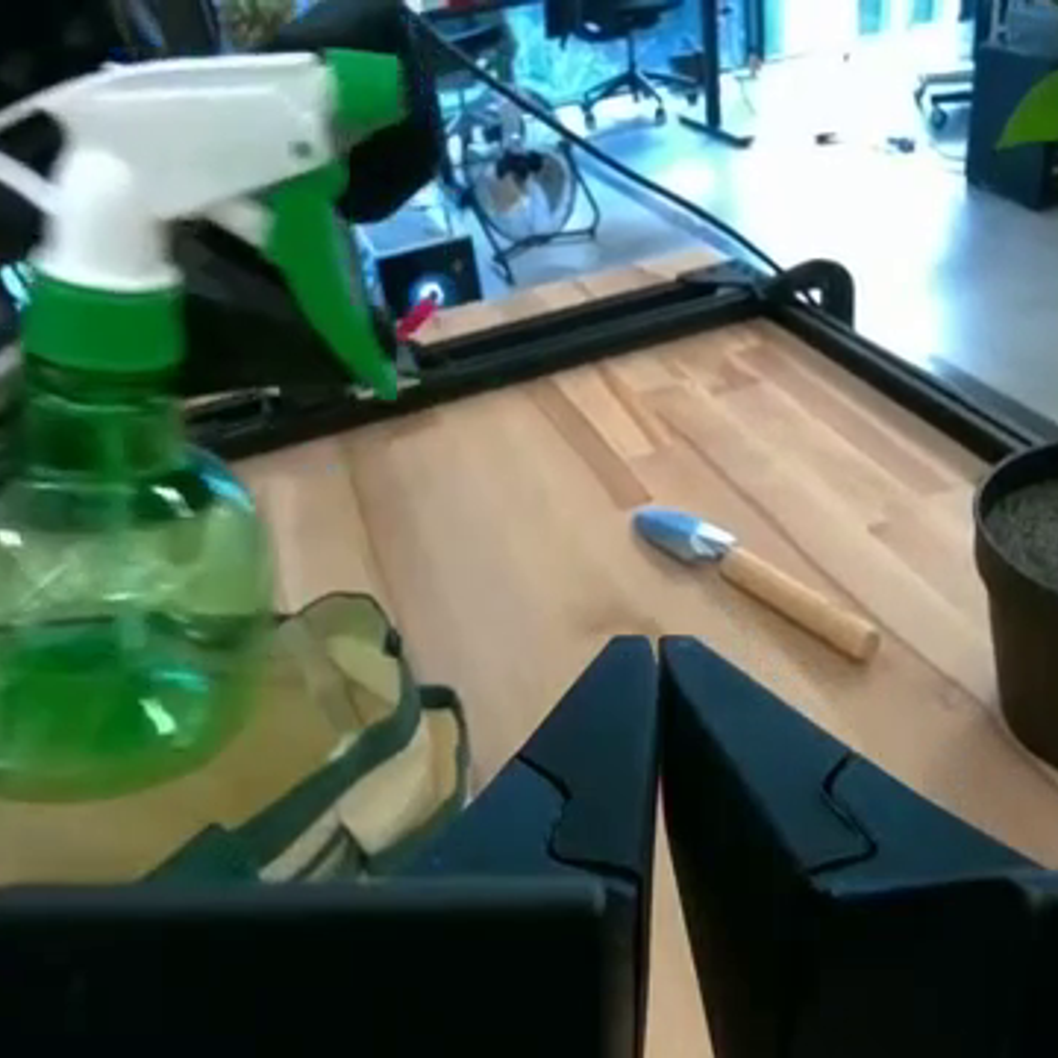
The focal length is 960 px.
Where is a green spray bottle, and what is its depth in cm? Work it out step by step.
Pixel: (77, 559)
Edges: (130, 791), (145, 65)
Size in the image = sqrt((145 - 130)^2 + (791 - 65)^2) = 726 px
Real size ≈ 16.9 cm
Distance from the camera = focal length * real size / size in the image = 960 * 16.9 / 726 = 22.3 cm
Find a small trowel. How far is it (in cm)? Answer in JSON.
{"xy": [692, 539], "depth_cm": 51.5}
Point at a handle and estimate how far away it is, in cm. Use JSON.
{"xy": [841, 630], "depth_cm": 44.3}
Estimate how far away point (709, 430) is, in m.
0.633
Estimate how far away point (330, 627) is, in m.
0.280
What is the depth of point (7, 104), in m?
0.233
